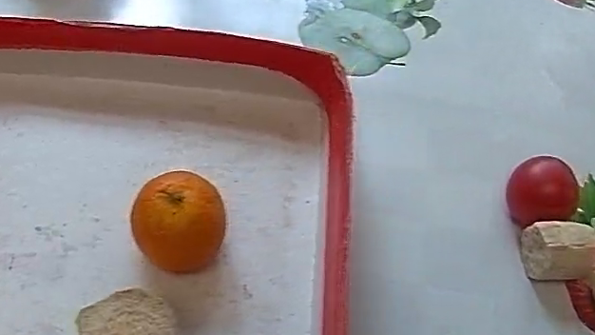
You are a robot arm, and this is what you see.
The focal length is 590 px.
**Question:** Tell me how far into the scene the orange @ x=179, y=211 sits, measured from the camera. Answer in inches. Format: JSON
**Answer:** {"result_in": 7.7}

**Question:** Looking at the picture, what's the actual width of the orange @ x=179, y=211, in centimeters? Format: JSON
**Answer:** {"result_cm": 3.3}

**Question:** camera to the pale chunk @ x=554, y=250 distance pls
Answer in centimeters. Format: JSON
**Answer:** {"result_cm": 21.8}

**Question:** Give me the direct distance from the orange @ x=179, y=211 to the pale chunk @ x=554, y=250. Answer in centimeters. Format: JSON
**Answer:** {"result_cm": 14.4}

